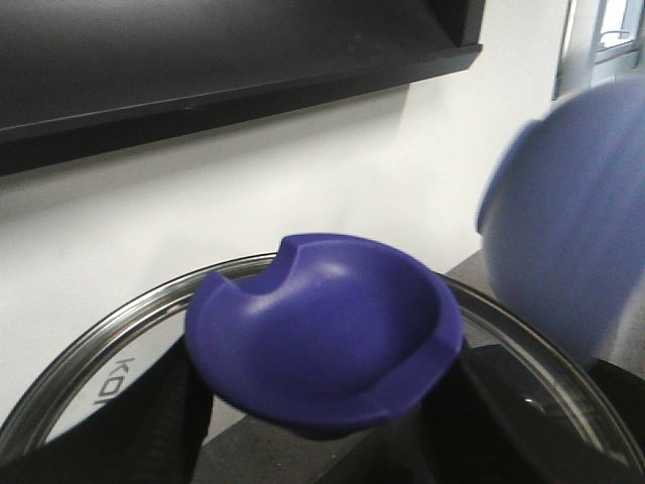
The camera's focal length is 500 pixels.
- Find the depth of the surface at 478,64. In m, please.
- 0.610m
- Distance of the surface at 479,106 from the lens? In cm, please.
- 64.5cm
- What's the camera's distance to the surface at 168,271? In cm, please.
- 38.0cm
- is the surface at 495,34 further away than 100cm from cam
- No
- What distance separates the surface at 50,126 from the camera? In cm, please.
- 23.0cm
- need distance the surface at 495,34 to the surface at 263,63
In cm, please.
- 41.1cm
